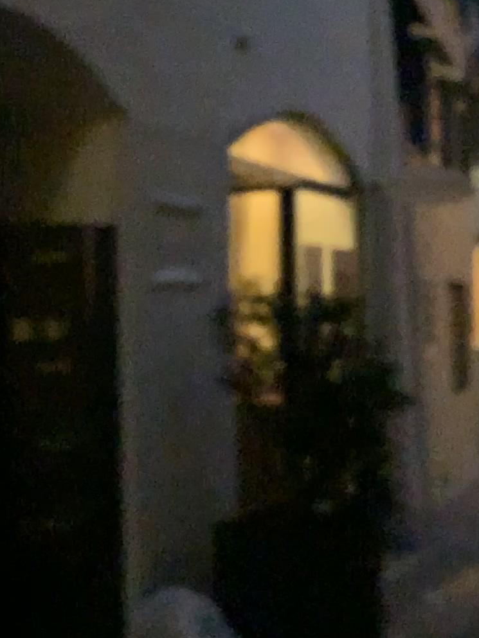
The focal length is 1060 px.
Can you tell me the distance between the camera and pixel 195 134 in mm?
4601

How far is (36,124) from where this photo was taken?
166 inches

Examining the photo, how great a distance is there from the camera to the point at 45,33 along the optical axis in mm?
3573

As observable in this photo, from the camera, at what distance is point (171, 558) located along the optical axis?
4.44 m

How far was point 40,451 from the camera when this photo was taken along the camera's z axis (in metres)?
4.10

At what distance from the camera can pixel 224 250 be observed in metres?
4.72

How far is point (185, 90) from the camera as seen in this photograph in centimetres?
453

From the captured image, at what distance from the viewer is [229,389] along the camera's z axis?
15.4 feet

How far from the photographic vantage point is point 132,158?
420 centimetres
